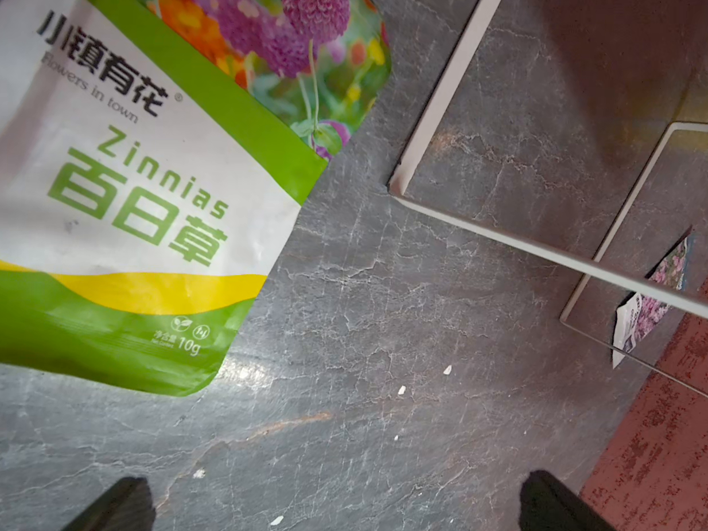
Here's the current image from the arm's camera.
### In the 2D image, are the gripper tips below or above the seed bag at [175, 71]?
Below.

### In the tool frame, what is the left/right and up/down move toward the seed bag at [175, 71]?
5.1 cm left and 8.6 cm up.

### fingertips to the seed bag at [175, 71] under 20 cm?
Yep.

